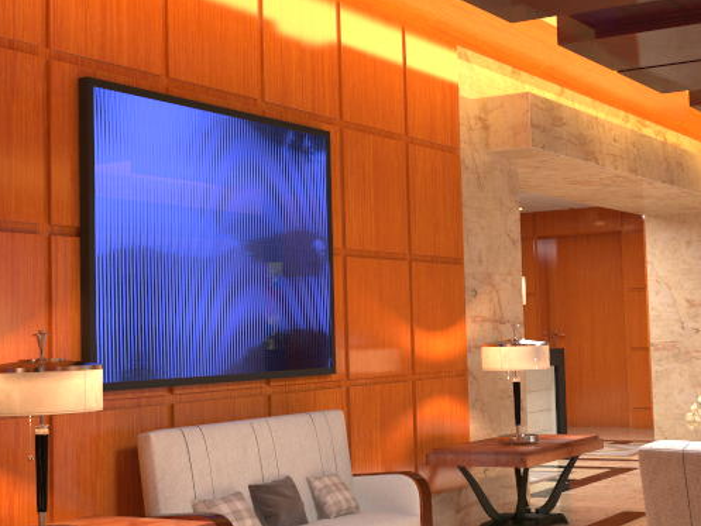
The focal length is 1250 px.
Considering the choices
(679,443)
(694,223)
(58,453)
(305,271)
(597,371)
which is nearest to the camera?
(679,443)

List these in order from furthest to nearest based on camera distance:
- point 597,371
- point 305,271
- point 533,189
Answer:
point 597,371 → point 533,189 → point 305,271

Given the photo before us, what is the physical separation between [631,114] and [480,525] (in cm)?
554

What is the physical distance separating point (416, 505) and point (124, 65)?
9.19 feet

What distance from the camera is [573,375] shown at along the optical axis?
57.2 feet

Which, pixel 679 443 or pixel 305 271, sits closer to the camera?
pixel 679 443

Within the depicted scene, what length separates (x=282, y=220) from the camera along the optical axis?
708 cm

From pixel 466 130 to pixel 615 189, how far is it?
3.55 meters

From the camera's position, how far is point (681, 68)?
9.21 metres

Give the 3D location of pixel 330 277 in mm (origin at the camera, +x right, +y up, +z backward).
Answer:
(-114, -83, -7448)

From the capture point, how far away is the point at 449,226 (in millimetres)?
8851

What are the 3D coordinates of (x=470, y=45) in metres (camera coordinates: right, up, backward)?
(0.90, 1.64, -9.35)

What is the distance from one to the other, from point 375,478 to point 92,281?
2.10 m

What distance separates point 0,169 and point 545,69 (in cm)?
606

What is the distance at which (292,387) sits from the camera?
720 cm

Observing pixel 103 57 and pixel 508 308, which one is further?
pixel 508 308

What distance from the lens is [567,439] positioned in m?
8.47

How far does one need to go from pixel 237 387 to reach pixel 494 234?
339cm

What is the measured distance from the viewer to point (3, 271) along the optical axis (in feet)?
17.9

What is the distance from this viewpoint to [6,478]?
17.8ft

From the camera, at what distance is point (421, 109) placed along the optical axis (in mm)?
8601

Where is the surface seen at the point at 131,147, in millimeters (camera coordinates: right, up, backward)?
(-1046, 557, -6089)

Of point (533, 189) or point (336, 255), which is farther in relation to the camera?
point (533, 189)
